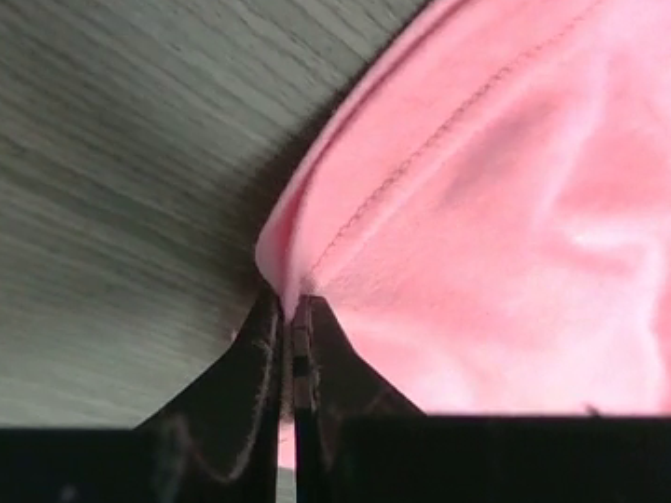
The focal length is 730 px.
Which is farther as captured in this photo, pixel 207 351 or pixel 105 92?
pixel 207 351

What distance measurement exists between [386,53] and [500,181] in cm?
4.8

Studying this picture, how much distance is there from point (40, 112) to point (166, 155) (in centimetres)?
2.4

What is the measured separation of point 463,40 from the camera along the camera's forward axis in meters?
0.150

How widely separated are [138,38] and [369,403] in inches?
2.65

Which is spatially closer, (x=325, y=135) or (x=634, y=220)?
(x=325, y=135)

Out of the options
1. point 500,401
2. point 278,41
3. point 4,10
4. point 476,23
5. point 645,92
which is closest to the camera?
point 4,10

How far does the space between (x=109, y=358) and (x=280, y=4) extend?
76 mm

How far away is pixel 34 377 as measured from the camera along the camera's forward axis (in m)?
0.137

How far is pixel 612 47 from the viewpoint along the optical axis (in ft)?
0.562

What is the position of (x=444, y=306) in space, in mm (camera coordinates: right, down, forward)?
(27, 14, 185)

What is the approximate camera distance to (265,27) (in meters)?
0.125

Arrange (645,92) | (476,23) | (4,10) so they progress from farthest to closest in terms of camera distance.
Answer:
(645,92) > (476,23) > (4,10)

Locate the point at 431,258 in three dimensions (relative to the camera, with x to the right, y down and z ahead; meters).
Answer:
(0.023, 0.001, 0.175)

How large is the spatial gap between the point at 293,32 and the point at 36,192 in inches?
2.05

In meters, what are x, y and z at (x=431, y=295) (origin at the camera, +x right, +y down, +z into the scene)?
(0.023, 0.011, 0.181)

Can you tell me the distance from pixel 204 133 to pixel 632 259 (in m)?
0.137

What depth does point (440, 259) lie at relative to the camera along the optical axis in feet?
0.580

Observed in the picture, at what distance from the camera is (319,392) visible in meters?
0.093

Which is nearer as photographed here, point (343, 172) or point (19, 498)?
point (19, 498)

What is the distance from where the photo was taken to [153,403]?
158 mm

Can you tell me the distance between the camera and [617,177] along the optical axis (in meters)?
0.192

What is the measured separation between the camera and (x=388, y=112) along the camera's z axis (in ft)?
0.491
